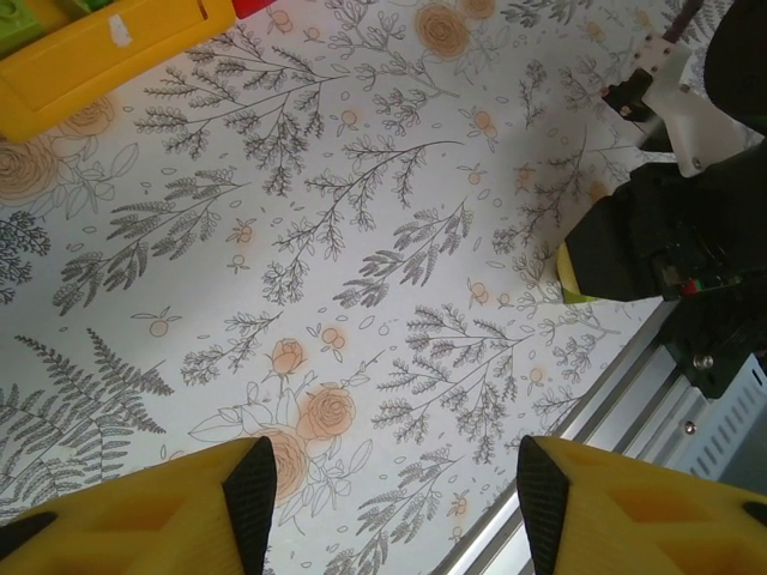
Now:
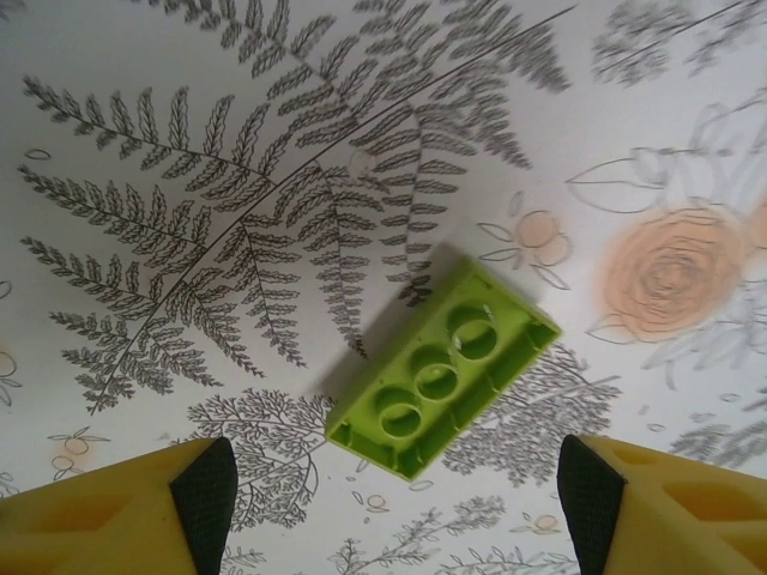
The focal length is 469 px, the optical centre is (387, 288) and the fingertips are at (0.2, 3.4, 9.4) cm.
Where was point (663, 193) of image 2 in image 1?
[243, 426]
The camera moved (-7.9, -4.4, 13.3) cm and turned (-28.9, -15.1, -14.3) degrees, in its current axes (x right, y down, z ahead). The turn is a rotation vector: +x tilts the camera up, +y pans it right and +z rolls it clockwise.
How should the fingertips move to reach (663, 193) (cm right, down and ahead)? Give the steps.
Same point in image 1: (243, 426)
Lens distortion: small
Corrected for the turn = (243, 426) rotated by (28.9, 15.1, 14.3) degrees = (374, 161)
Parallax in x = 374 - 663 = -289 px
Pixels from centre = 374 - 387 = -13 px
Depth = (focal length * move right - pixels from centre * move ahead) / parallax = (469 * (-7.9) - (-13) * 13.3) / (-289) = (-3705.1 - (-172.9)) / (-289) = -3532.2 / (-289) = 12.2 cm
Right of the camera = (x - centre x) * depth / focal length = (663 - 387) * 12.2 / 469 = 7.2 cm
Down from the camera = (y - centre y) * depth / focal length = (193 - 288) * 12.2 / 469 = -2.5 cm
Offset = (right, down, depth) - fingertips = (7.2, -2.5, 12.2) - (0.2, 3.4, 9.4) = (7.0, -5.9, 2.8) cm
Would the fingertips close on that exact spot? no
